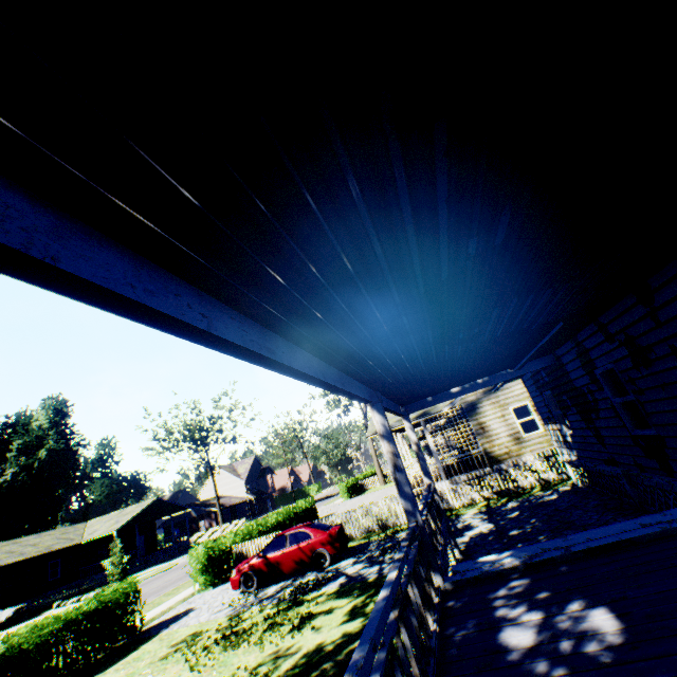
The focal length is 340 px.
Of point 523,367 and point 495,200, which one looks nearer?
point 495,200

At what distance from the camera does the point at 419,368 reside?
6461mm

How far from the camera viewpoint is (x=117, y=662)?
33.7 feet

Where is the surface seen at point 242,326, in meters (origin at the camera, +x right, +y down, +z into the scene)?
(-0.71, -0.09, 2.53)

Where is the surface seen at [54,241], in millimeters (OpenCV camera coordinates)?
(-1088, -371, 1297)

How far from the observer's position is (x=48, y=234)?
128 cm

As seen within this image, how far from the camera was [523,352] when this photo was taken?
8.53 m

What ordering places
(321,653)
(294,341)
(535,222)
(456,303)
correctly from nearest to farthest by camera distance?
(535,222), (294,341), (456,303), (321,653)

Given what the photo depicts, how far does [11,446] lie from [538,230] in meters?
66.1

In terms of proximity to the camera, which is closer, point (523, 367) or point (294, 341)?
point (294, 341)

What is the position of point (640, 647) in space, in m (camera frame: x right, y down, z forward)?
(2.71, 2.78, 3.04)

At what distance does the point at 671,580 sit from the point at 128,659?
13.9m

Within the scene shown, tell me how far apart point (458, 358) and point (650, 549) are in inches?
147

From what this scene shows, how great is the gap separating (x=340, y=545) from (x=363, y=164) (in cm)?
1474

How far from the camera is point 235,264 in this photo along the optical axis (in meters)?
2.03

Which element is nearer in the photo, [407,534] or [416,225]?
[416,225]

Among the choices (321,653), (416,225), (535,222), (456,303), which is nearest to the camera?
(416,225)

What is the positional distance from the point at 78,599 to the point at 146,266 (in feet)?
125

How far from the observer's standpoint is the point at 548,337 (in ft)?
22.7

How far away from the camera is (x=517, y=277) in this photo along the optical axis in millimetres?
3641

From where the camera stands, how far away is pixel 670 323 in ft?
17.5

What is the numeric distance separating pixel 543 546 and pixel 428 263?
223 inches

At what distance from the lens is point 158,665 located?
9.04m
